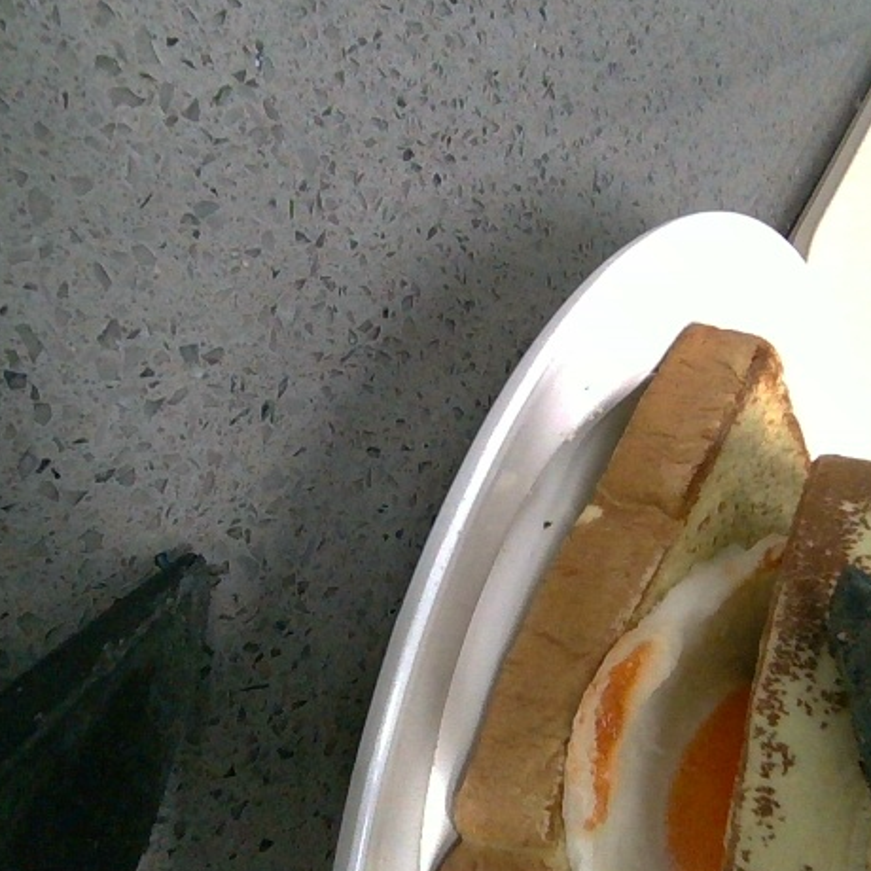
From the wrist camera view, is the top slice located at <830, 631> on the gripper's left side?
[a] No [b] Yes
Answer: a
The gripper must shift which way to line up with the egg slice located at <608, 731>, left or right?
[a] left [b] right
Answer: b
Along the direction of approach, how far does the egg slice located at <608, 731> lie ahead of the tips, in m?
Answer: 0.006 m
